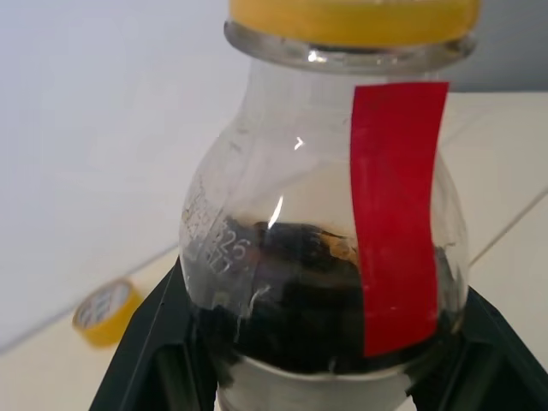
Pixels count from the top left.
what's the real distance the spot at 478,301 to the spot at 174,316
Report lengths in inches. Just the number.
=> 2.6
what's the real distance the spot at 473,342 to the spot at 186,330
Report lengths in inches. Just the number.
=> 2.2
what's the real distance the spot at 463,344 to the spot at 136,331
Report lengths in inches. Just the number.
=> 2.5
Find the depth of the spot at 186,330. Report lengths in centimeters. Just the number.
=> 6.2
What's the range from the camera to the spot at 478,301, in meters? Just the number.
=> 0.076
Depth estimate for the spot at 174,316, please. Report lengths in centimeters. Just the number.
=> 6.5
